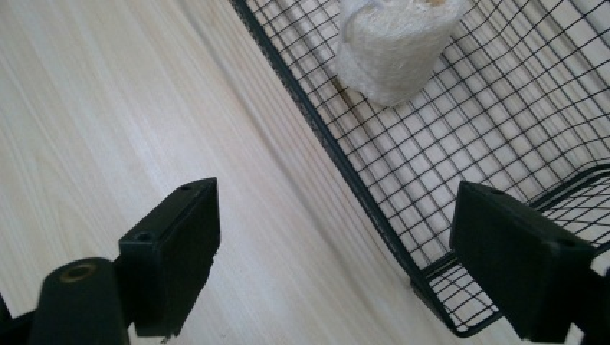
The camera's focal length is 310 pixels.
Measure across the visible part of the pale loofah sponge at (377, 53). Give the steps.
Actual size ≈ 5.8 cm
Opposite edges: (338, 53), (440, 53)
Size in the image = 440 - 338 = 102 px
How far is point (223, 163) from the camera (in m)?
0.226
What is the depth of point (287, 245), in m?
0.216
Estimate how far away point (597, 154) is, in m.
0.205
